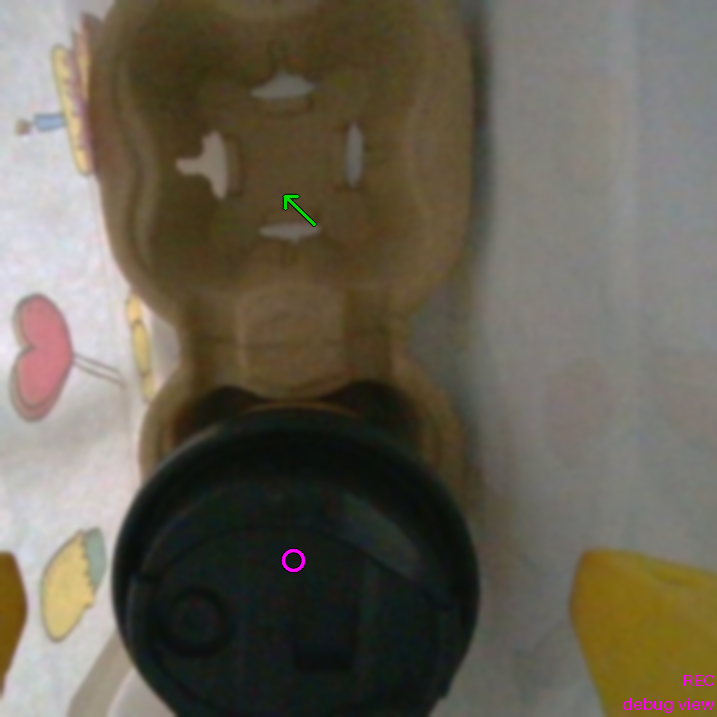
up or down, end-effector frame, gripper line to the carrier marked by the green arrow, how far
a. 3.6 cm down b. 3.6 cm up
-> b
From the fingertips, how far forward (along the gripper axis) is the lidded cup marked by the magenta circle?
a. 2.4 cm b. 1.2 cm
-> a
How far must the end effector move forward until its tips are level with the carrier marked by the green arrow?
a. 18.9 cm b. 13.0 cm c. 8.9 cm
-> b
